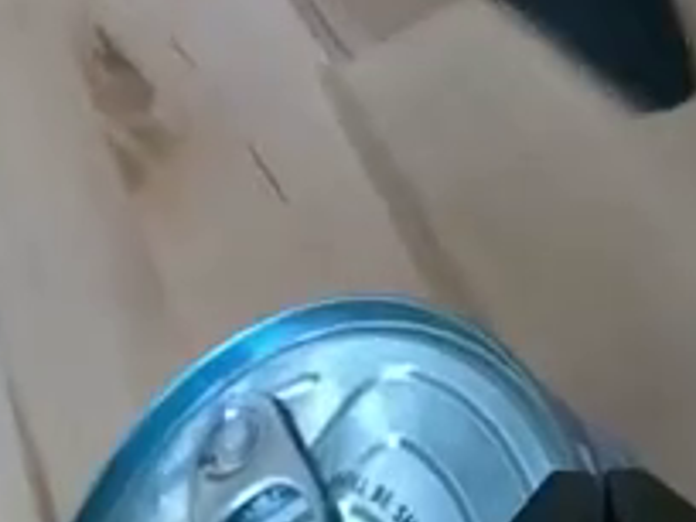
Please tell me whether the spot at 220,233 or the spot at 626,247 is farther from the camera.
The spot at 220,233.
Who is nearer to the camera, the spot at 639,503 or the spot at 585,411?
The spot at 639,503.
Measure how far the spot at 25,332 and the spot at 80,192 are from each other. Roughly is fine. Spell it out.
Thirty-two millimetres.
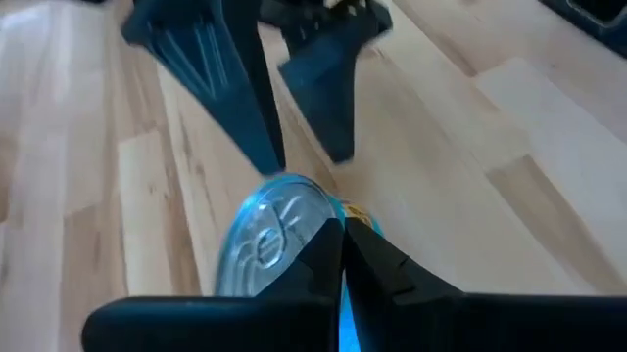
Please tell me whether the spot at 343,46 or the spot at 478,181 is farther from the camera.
The spot at 478,181.
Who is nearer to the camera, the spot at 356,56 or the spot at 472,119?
The spot at 356,56.
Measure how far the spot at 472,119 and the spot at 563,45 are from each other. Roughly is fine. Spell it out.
Ninety-eight millimetres.
